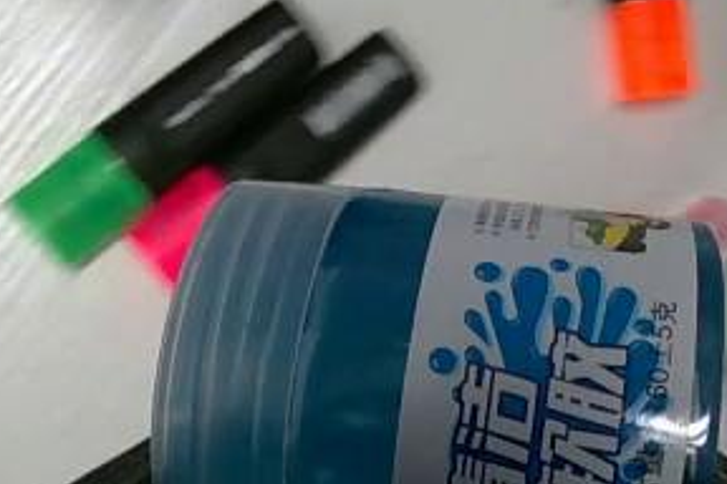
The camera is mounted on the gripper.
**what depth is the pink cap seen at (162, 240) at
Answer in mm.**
About 300 mm

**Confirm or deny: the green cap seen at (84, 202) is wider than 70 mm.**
No

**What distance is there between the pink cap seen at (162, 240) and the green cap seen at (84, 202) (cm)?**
About 2.5 cm

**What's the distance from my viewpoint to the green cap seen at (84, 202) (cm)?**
About 29.0 cm

